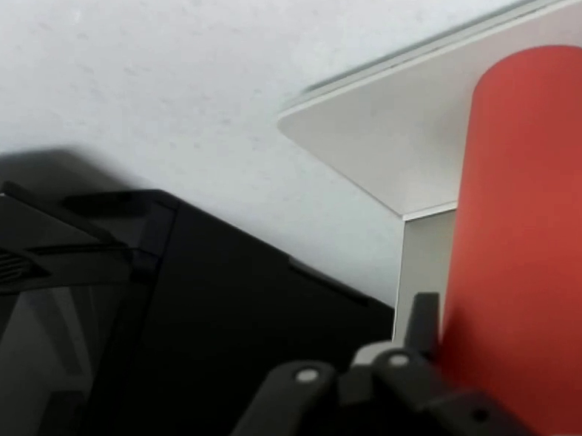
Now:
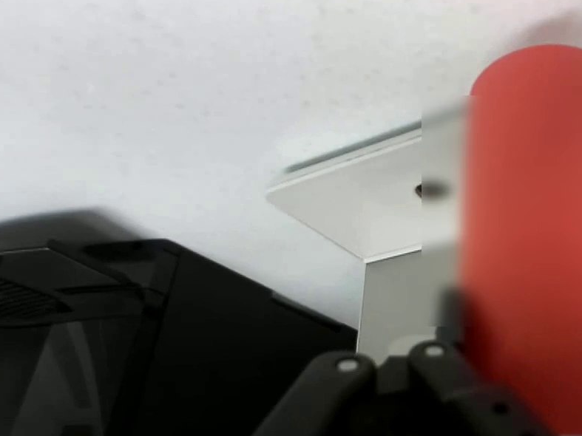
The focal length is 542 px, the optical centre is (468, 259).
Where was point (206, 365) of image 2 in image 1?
[210, 343]
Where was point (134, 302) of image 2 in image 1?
[121, 265]
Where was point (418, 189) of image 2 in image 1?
hidden
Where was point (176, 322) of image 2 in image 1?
[172, 291]
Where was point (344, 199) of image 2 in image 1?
[382, 130]
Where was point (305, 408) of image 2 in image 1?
on the gripper
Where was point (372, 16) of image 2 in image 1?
out of view
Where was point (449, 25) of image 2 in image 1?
out of view
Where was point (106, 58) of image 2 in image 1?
out of view
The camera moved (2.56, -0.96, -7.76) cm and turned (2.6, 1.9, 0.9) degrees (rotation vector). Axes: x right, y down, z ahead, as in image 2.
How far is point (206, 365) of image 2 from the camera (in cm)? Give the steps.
In image 1: (210, 343)
Lens distortion: small
Without the rotation = (210, 343) rotated by (-2.6, -1.9, -0.9) degrees = (187, 374)
Shift in x = 187 - 206 = -19 px
Pixels from centre = 187 - 468 = -281 px
Depth = (focal length * move right - pixels from centre * move ahead) / shift = (542 * 2.56 - (-281) * (-7.76)) / (-19) = (1387.52 - 2180.56) / (-19) = -793.04 / (-19) = 41.7 cm
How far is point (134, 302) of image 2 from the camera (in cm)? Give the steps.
In image 1: (121, 265)
Lens distortion: small
Without the rotation = (121, 265) rotated by (-2.6, -1.9, -0.9) degrees = (95, 296)
Shift in x = 95 - 134 = -39 px
Pixels from centre = 95 - 468 = -373 px
Depth = (focal length * move right - pixels from centre * move ahead) / shift = (542 * 2.56 - (-373) * (-7.76)) / (-39) = (1387.52 - 2894.48) / (-39) = -1506.96 / (-39) = 38.6 cm
